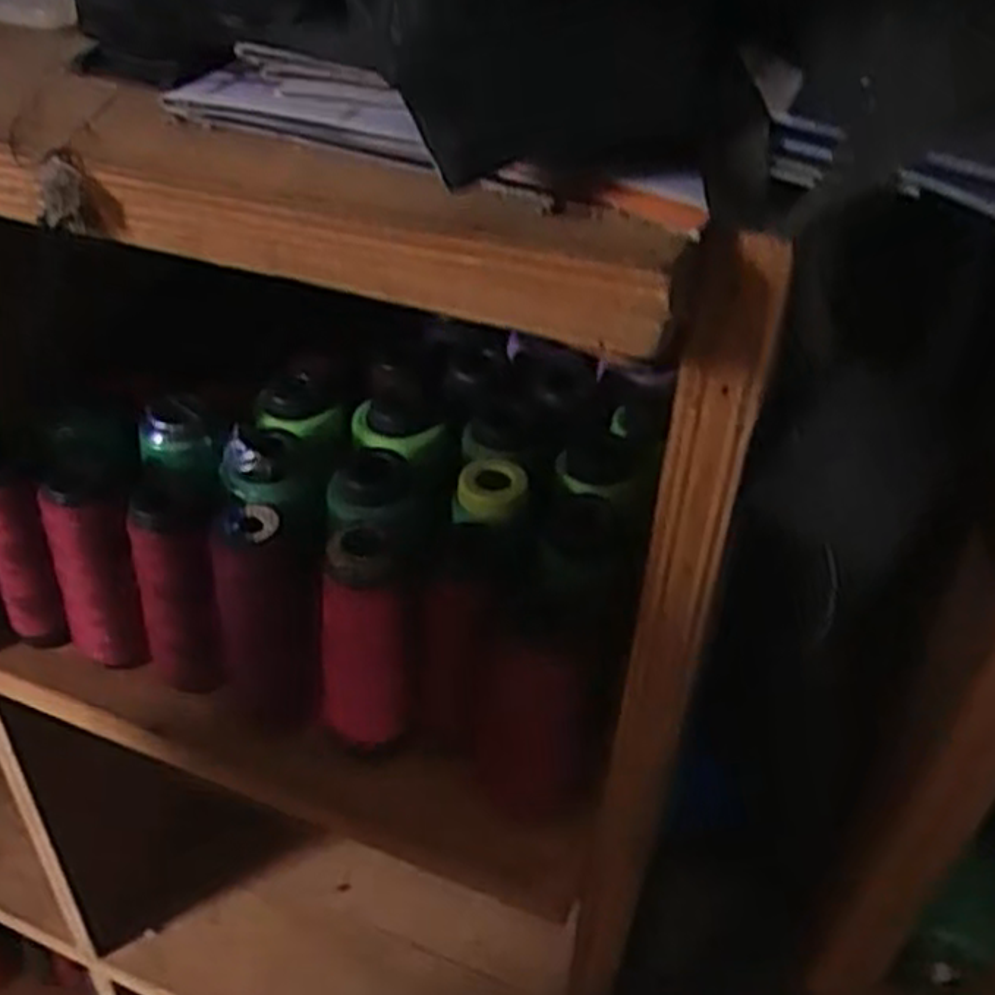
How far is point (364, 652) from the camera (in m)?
0.442
